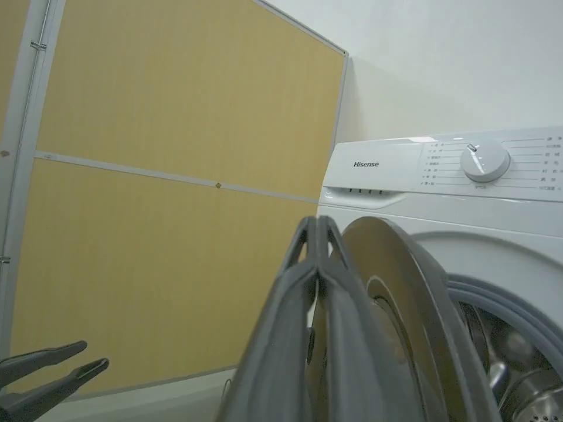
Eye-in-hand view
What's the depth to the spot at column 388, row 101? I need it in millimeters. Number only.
1101
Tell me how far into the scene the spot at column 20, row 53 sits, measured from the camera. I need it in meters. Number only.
0.701
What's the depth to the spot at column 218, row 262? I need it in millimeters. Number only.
1064
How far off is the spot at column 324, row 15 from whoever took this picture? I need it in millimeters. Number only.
1357
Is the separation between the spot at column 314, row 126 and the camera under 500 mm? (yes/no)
no
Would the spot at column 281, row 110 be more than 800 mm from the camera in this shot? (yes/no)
yes
